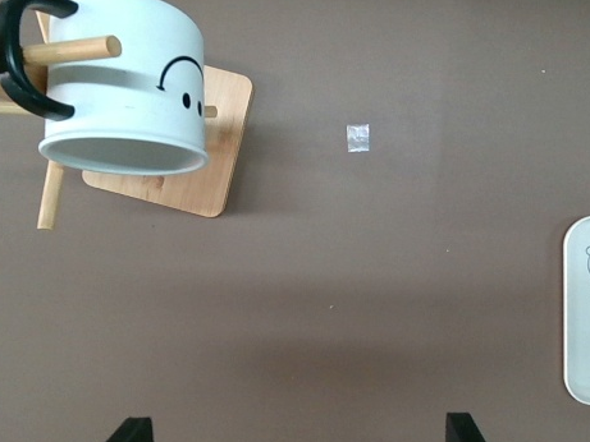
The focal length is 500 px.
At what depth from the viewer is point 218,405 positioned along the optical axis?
58.0cm

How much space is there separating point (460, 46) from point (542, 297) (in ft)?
0.973

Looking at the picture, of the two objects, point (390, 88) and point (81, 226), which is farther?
point (81, 226)

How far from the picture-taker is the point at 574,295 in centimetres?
53.7

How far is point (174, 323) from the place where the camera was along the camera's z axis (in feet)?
1.903

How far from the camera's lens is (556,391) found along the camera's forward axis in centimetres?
54.6

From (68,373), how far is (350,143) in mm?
423

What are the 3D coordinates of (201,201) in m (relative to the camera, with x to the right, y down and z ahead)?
(-0.102, -0.022, 0.560)

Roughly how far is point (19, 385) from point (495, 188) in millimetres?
598

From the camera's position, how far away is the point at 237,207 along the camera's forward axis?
1.860ft

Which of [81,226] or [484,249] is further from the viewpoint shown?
[81,226]

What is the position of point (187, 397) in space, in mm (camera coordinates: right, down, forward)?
(-125, 208, 583)

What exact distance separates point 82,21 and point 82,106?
4.8 cm

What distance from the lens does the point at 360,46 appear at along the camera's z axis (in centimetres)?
54.7

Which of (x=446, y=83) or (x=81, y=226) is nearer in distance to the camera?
(x=446, y=83)

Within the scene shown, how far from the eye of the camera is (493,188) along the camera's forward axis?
1.777 feet

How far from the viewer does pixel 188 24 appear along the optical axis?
30.5 centimetres

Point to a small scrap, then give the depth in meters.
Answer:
[358,137], 0.552 meters
